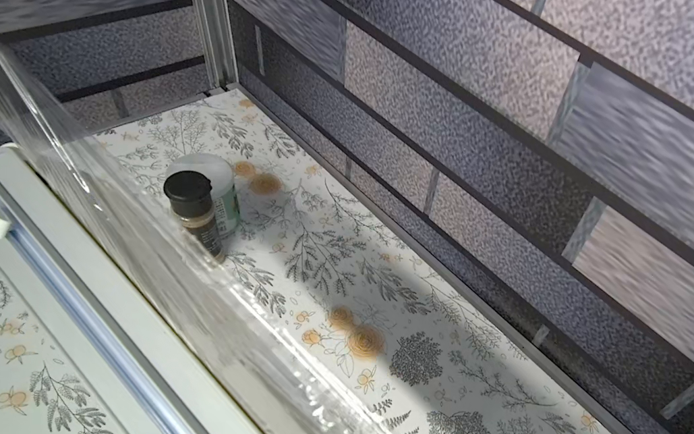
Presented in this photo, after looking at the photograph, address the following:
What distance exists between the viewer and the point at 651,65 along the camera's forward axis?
1.030 ft

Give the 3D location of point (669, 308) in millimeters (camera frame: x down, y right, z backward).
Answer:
(78, 302, -366)

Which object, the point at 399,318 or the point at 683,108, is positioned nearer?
the point at 683,108

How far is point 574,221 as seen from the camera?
1.365 feet

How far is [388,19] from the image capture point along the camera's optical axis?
0.511m

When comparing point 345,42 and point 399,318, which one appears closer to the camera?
point 399,318

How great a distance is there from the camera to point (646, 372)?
408mm

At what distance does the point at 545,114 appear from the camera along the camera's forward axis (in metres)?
0.400

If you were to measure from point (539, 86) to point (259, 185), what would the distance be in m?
0.395

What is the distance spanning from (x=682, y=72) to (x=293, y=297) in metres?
0.429

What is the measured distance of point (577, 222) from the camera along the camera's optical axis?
415 mm

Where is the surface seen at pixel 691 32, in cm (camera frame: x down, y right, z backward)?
(-12.2, 24.0, -28.5)

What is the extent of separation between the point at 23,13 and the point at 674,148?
0.740 meters

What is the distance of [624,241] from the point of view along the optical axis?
0.380 metres

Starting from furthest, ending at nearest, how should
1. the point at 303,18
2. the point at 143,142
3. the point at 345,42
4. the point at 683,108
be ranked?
the point at 143,142 → the point at 303,18 → the point at 345,42 → the point at 683,108

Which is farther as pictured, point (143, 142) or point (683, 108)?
point (143, 142)

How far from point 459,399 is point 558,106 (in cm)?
29.2

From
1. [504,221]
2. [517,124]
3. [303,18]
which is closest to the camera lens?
[517,124]

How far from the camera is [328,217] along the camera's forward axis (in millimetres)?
627

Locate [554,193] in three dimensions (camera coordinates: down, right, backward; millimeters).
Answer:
(-23, 208, -425)

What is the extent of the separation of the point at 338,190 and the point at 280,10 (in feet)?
0.751

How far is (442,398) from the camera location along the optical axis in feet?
1.495

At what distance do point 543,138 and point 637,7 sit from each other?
129mm
